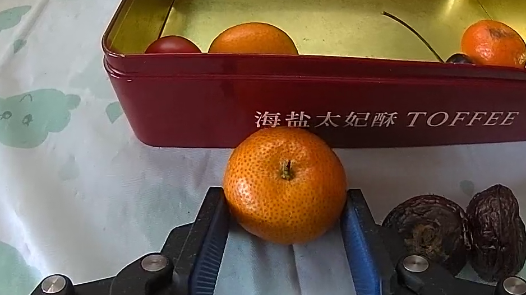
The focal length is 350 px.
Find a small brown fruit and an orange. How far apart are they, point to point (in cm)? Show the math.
Small brown fruit: pixel (429, 223), depth ≈ 10.4 cm
Orange: pixel (282, 182), depth ≈ 10.5 cm
Gap in the image plane ≈ 5.2 cm
Depth gap = 10.5 - 10.4 = 0.1 cm
Total distance = √(gap in the image plane² + depth gap²) = √(5.2² + 0.1²) = 5.2 cm
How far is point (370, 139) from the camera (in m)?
0.146
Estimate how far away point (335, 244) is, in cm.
12.1
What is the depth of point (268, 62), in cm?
11.6
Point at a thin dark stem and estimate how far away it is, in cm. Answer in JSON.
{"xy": [410, 28], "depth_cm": 21.1}
